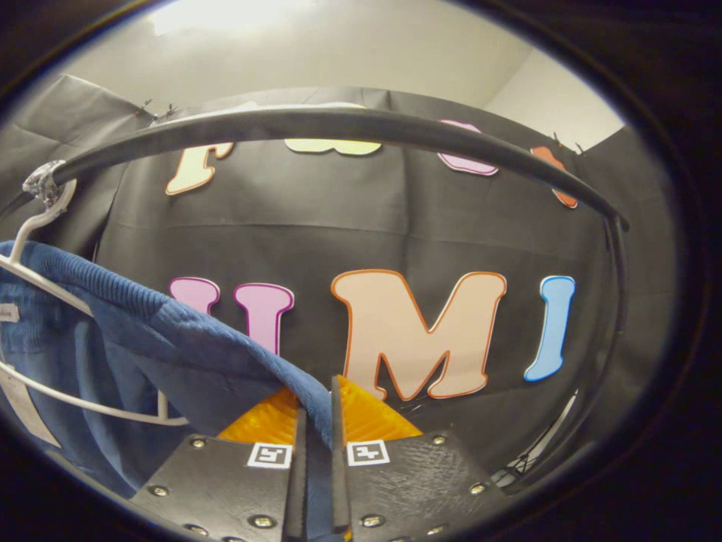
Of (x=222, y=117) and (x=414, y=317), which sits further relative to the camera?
(x=414, y=317)

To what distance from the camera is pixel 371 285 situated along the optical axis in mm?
386

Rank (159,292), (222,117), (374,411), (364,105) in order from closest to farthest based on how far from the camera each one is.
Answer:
(222,117), (374,411), (159,292), (364,105)

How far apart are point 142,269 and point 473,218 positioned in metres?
0.772

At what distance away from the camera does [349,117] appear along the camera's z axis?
0.074 meters

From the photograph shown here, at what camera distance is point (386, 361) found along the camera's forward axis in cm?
39.7

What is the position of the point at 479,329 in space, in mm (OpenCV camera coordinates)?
(244, 128, 432)

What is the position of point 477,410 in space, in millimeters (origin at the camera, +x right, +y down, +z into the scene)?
(286, 350, 416)

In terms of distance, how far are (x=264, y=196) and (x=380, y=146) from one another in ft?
1.016

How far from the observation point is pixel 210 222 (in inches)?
16.74

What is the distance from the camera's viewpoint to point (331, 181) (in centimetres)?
46.9

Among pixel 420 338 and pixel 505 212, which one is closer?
pixel 420 338

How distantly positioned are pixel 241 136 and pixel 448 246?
44.2cm

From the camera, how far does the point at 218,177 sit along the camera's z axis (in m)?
0.458

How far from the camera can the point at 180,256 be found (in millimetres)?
406

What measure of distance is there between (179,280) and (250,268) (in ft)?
0.573

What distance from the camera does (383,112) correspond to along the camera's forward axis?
0.241 feet
